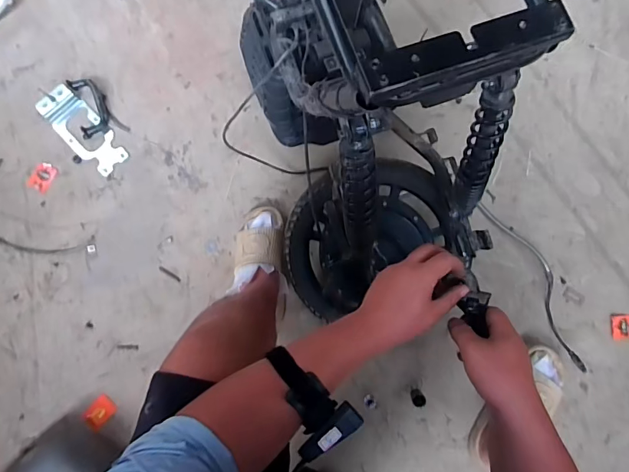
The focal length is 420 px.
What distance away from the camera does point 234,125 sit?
1074 millimetres

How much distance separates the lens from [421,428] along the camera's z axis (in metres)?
0.907

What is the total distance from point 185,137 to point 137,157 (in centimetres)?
12.7

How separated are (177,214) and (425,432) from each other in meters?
0.760

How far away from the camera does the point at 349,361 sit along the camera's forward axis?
0.452 metres

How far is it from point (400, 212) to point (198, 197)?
504 mm

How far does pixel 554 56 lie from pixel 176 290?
1082 mm

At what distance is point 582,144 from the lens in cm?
98.1

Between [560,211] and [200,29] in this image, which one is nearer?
[560,211]

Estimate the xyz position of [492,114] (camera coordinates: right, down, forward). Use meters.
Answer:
(0.232, -0.157, 0.534)

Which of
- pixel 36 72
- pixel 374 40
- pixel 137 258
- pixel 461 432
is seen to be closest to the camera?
pixel 374 40

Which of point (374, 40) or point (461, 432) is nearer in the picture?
point (374, 40)

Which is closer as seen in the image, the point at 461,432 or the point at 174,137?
the point at 461,432

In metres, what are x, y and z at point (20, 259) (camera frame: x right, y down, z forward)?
(-0.697, 0.056, 1.056)

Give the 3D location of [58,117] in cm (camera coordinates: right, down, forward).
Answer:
(-64.1, -29.8, 110.6)

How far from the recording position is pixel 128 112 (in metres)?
1.108

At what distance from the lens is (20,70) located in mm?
1156

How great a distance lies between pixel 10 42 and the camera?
116.8 cm

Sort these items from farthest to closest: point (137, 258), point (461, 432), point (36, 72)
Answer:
1. point (36, 72)
2. point (137, 258)
3. point (461, 432)

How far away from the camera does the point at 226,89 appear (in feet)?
3.577

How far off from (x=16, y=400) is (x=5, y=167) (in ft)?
1.833

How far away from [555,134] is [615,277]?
36.1 cm

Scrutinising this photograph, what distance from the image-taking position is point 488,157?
0.599 metres
